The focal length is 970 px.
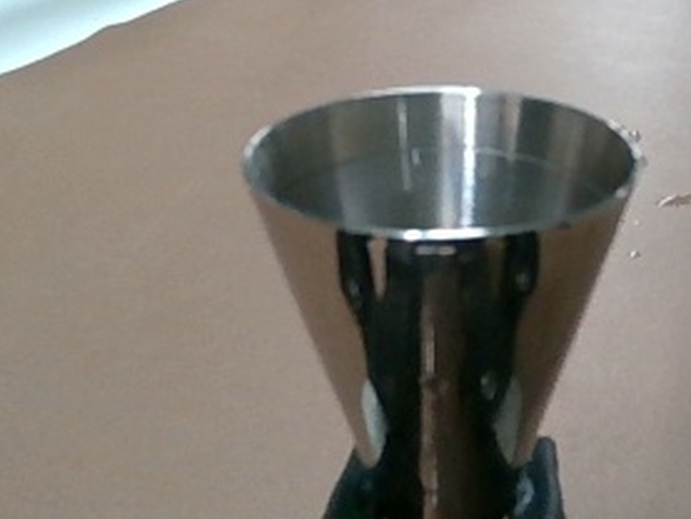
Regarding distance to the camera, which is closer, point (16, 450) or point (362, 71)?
point (16, 450)

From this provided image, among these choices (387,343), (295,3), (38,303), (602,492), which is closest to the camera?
(387,343)

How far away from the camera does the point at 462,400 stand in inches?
4.38

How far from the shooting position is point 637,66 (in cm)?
71.3

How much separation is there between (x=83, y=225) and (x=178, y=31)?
344mm

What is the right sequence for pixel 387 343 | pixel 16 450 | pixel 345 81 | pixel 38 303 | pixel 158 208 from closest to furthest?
pixel 387 343 → pixel 16 450 → pixel 38 303 → pixel 158 208 → pixel 345 81

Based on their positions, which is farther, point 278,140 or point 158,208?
point 158,208

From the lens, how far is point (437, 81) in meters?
0.69

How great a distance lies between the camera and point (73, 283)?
44.8cm

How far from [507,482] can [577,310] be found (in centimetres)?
2.9

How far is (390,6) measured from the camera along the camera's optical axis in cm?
87.4

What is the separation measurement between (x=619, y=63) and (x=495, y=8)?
18.4cm

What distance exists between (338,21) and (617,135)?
0.73 metres

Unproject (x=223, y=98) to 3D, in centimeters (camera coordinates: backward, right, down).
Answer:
(-65.8, -7.9, -10.8)

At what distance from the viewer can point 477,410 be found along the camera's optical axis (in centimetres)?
11.3

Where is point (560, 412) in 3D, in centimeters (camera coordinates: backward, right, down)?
(-35.2, 7.8, 5.6)

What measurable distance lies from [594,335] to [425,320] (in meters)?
0.31

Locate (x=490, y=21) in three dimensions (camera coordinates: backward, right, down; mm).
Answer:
(-822, 125, -208)

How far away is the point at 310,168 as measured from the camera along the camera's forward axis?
0.13 m

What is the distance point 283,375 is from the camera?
1.249 ft

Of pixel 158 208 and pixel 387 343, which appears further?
pixel 158 208

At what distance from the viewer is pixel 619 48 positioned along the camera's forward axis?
0.75 m
